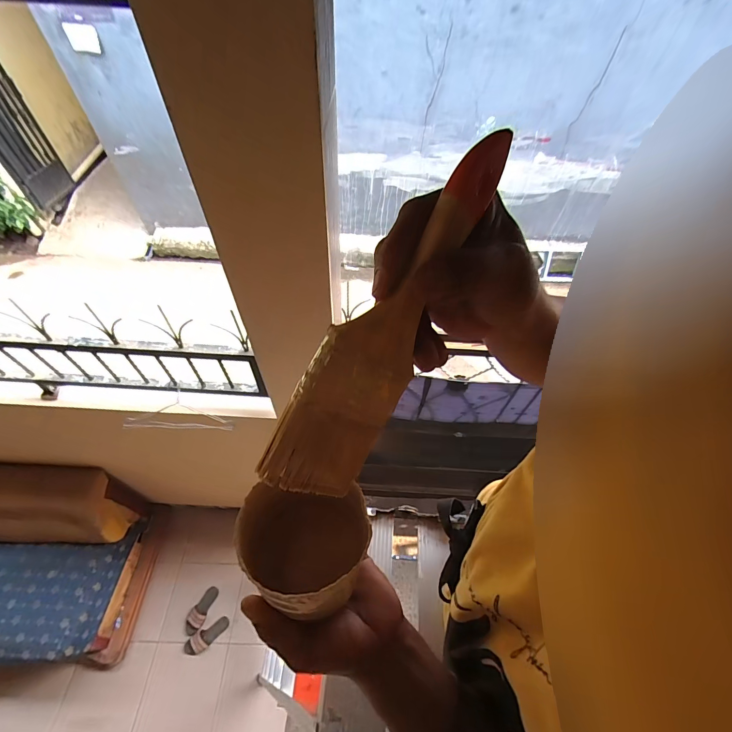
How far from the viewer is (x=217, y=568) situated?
2.264 meters

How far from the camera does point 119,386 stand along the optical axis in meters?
1.268

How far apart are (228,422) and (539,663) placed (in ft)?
4.039

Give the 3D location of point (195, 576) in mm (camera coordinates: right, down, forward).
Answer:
(-1051, 1305, 2214)

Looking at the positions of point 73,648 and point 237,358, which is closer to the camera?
point 237,358

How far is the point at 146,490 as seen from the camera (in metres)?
2.102

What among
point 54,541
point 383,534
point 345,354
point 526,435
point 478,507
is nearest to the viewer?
point 345,354

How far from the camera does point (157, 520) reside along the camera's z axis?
2208 millimetres

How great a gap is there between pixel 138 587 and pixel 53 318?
179.1 centimetres

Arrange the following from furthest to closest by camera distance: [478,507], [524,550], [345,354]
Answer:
[478,507]
[524,550]
[345,354]

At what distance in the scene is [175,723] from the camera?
71.38 inches

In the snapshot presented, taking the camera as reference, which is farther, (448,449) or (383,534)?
(448,449)

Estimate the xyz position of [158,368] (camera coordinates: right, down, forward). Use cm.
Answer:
(-72.0, 0.9, 124.6)

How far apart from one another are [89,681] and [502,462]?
2545 mm

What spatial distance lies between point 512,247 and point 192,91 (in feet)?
1.506

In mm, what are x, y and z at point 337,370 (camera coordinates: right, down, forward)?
(-14, 2, 171)

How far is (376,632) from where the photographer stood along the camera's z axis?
30.0cm

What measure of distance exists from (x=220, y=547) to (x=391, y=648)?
2439mm

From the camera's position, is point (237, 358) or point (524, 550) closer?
point (524, 550)

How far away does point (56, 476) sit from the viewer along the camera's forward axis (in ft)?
6.041

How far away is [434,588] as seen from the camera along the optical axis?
51.7 centimetres

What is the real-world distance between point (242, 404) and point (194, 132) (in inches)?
37.81

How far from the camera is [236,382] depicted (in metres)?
1.290
